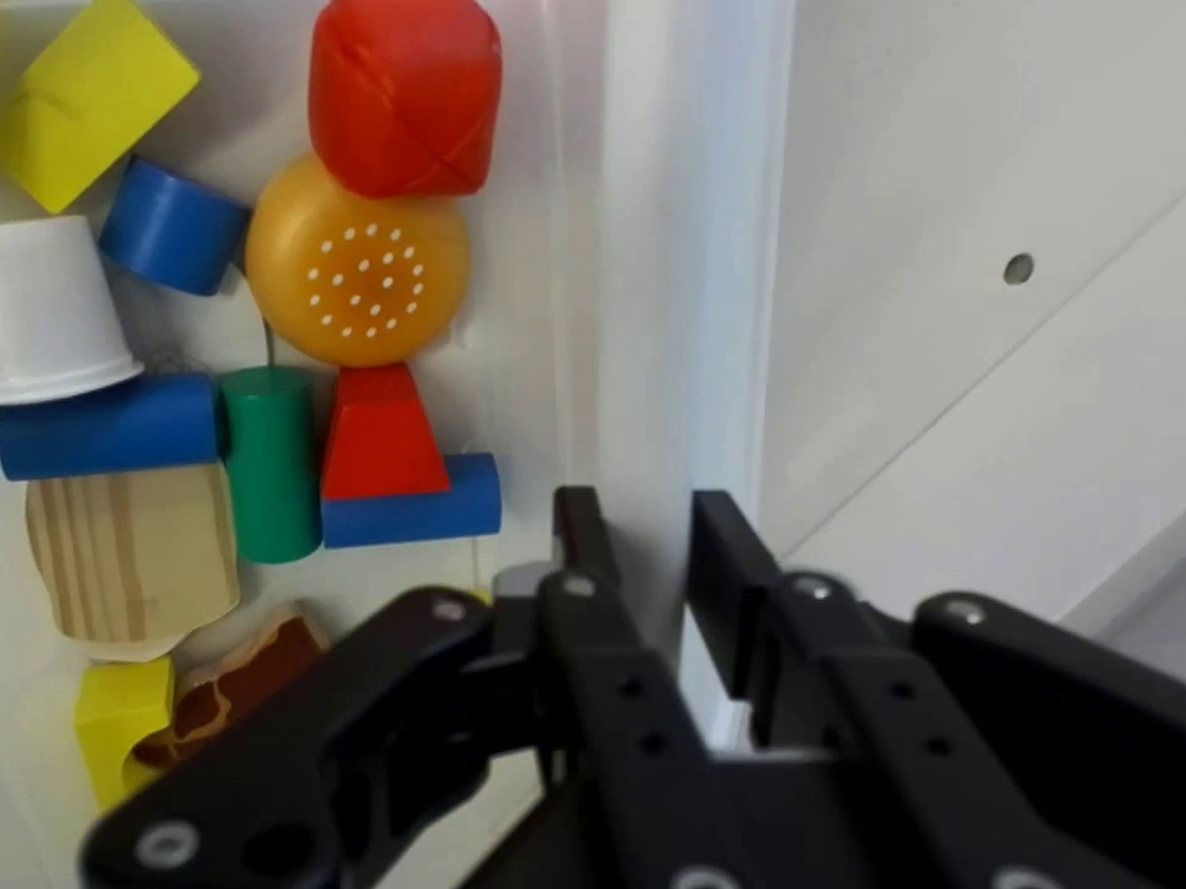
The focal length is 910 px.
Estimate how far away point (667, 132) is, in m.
0.14
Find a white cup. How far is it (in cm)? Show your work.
Position in the image: (42, 350)
Edge pixels: (19, 222), (51, 400)
Apparent size = sqrt((51 - 19)^2 + (400 - 222)^2) = 181 px
Actual size: about 4.6 cm
Depth = focal length * actual size / apparent size = 910 * 4.6 / 181 = 23.1 cm
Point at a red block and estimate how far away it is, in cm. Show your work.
Position in the image: (383, 458)
Edge pixels: (375, 368), (386, 496)
Apparent size = sqrt((386 - 375)^2 + (496 - 368)^2) = 128 px
Actual size: about 4.1 cm
Depth = focal length * actual size / apparent size = 910 * 4.1 / 128 = 29.1 cm
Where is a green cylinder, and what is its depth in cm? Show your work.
Position in the image: (267, 393)
Edge pixels: (263, 367), (281, 562)
Apparent size = sqrt((281 - 263)^2 + (562 - 367)^2) = 196 px
Actual size: about 6.5 cm
Depth = focal length * actual size / apparent size = 910 * 6.5 / 196 = 30.2 cm
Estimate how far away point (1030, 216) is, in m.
0.36
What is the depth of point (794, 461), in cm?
37.9
